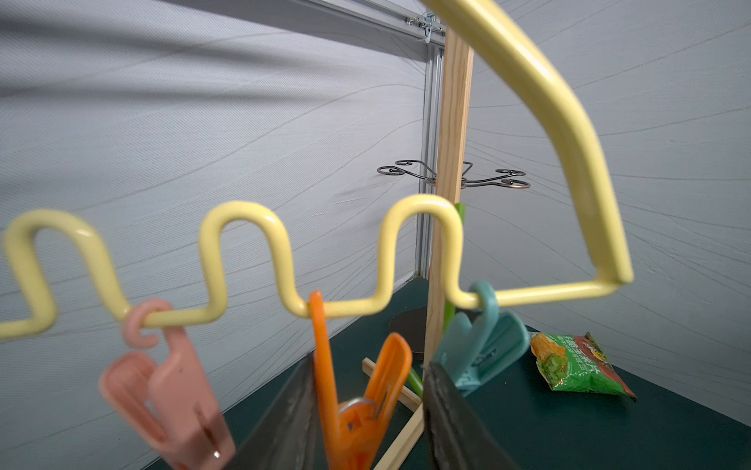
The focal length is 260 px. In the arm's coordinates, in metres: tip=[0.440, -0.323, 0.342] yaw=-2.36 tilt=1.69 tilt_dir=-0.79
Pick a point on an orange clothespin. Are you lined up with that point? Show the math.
Orange clothespin: pixel (357, 407)
Spot straight below the gripper: (372, 403)
Gap right in the picture ≈ -0.006 m
Gap up in the picture ≈ -0.001 m
Picture right, in the arm's axes = (cos(yaw), sin(yaw)) = (cos(-2.36), sin(-2.36)) = (-0.710, -0.704)
Picture up, in the arm's axes = (-sin(yaw), cos(yaw)) = (0.704, -0.710)
Move = gap right · picture right + gap up · picture up = -0.006 · (-0.710, -0.704) + (-0.001) · (0.704, -0.710) = (0.004, 0.005) m
New position = tip + move = (0.440, -0.323) + (0.004, 0.005) = (0.444, -0.318) m
Distance to move = √(0.004² + 0.005²) = 0.006 m
Lined up (within 0.02 m)? 0.006 < 0.02, so yes
